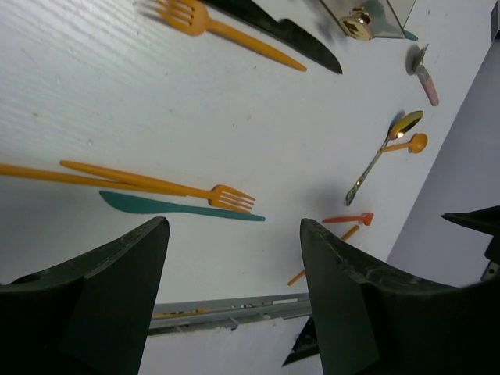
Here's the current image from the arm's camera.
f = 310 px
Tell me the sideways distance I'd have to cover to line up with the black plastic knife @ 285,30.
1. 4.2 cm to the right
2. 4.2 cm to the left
1. 4.2 cm to the right
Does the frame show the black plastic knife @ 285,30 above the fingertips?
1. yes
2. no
1. yes
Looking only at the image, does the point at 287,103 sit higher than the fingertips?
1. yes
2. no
1. yes
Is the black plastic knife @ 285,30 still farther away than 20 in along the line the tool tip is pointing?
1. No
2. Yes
1. No
